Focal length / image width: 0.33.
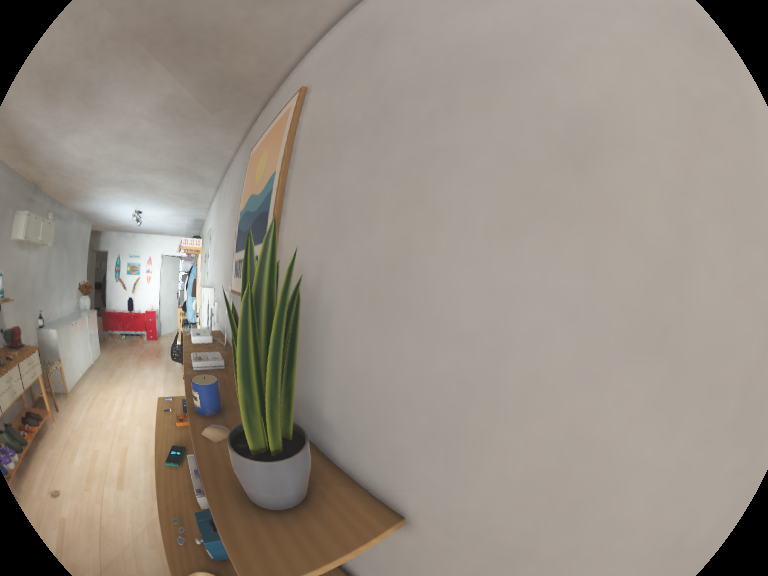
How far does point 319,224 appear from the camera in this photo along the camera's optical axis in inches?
17.07

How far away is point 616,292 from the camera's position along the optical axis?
0.439ft

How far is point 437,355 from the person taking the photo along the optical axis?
251 millimetres

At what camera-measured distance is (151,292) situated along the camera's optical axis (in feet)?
14.293

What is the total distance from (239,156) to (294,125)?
1077 millimetres

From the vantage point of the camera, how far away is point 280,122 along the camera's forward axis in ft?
2.137

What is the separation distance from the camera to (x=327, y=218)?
0.415 meters

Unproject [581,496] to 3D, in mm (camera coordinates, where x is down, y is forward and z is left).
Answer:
(183, 122, -174)

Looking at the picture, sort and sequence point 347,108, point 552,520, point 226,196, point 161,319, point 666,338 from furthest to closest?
point 161,319, point 226,196, point 347,108, point 552,520, point 666,338

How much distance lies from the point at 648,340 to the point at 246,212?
103.8 centimetres

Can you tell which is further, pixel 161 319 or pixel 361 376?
pixel 161 319

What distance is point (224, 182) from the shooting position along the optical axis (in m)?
1.745

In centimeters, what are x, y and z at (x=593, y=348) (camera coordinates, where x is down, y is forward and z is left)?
(4.6, 14.5, -15.9)

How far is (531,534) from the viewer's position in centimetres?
14.2

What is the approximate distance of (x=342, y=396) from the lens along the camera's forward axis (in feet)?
1.205

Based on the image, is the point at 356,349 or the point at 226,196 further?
the point at 226,196

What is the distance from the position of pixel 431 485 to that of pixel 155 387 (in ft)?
13.107

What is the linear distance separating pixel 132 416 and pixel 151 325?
11.722ft

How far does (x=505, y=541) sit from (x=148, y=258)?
23.405ft

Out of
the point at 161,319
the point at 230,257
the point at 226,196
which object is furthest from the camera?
the point at 161,319

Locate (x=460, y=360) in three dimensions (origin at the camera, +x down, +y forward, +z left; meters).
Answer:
(0.069, 0.231, -0.073)

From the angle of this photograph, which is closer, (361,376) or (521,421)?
(521,421)

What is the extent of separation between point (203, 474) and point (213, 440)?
0.107m
